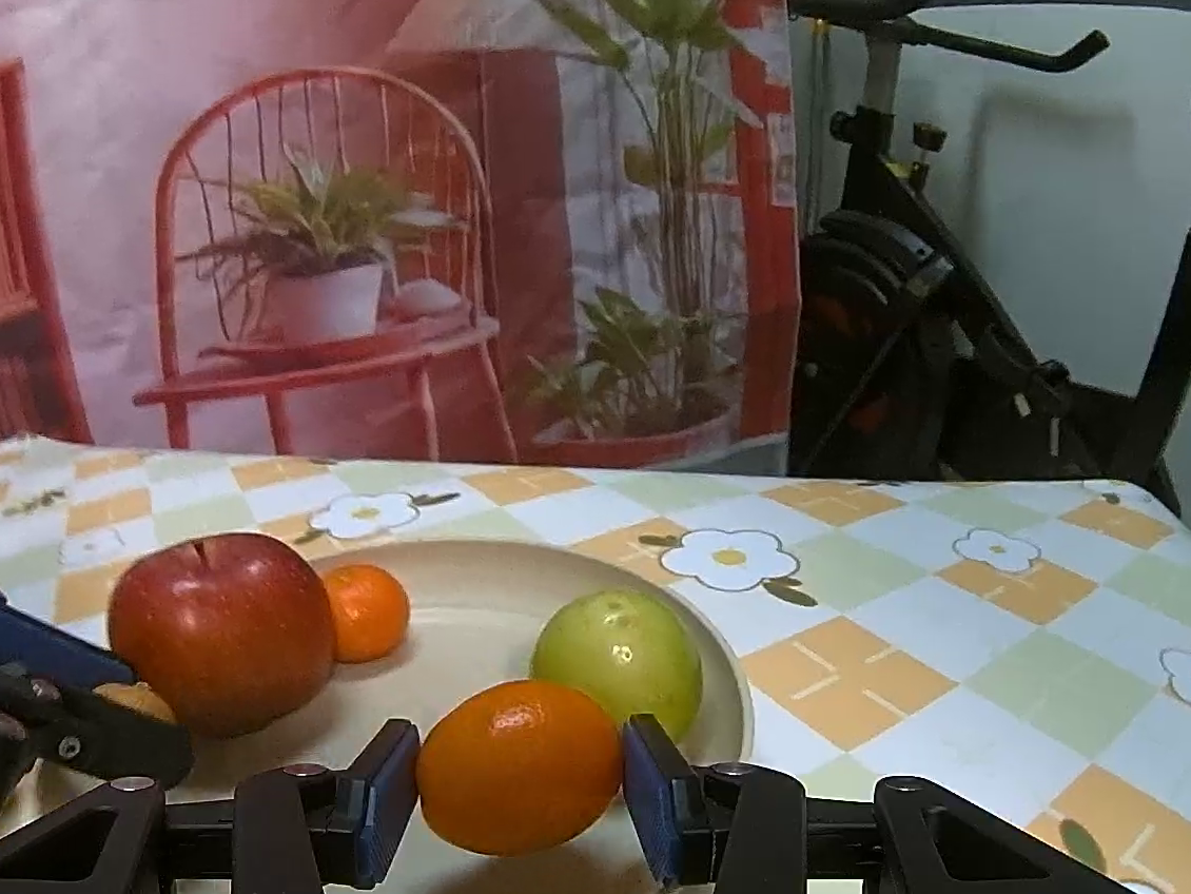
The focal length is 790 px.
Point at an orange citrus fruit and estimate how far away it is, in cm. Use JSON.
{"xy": [518, 766], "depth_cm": 13.2}
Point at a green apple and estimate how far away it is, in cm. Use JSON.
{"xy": [623, 647], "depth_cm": 19.0}
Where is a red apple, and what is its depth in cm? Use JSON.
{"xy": [226, 623], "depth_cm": 20.5}
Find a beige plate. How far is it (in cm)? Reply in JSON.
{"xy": [483, 600], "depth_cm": 27.6}
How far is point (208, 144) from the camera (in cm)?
75.9
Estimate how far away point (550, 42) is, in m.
0.859
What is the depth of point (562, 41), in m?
0.863
